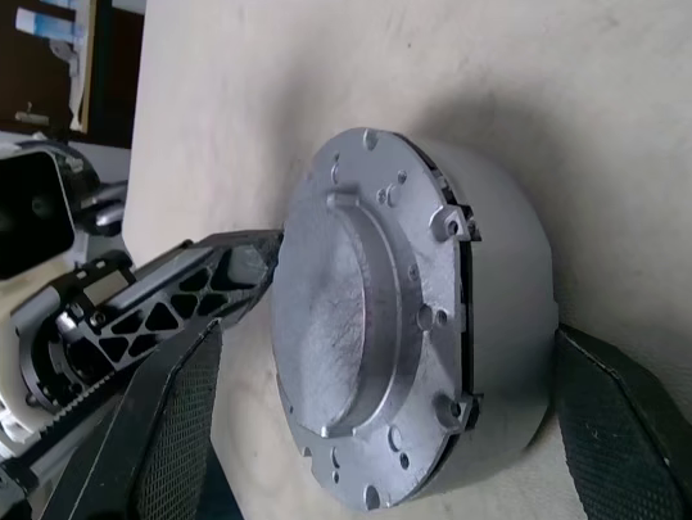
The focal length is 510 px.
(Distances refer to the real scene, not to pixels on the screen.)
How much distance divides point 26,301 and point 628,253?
0.562ft

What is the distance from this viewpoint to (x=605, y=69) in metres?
0.101

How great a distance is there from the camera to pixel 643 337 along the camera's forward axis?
92 millimetres

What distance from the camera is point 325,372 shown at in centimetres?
11.4

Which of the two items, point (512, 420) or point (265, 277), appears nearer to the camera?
point (512, 420)

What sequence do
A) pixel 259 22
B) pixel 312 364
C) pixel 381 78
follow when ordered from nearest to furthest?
pixel 312 364 < pixel 381 78 < pixel 259 22

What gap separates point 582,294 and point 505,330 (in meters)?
0.026

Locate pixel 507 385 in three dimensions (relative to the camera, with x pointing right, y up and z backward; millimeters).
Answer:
(30, -23, -94)

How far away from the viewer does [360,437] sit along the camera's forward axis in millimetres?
109

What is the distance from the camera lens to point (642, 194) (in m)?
0.094

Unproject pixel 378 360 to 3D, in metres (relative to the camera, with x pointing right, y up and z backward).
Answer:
(0.006, -0.019, -0.099)

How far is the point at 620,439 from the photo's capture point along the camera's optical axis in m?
0.073

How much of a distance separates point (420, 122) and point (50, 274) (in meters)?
0.138

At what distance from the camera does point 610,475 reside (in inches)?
2.99

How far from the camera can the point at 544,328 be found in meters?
0.090

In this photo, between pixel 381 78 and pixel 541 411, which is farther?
pixel 381 78

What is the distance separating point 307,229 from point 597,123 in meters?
0.066

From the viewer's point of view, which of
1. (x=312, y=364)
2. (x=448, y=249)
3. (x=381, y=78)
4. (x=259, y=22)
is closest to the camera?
(x=448, y=249)

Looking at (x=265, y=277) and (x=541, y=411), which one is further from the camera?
(x=265, y=277)

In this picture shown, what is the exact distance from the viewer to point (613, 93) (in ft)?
0.326

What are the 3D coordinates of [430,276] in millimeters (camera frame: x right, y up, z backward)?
(14, -3, -87)

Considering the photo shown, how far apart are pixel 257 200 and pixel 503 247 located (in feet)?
0.567
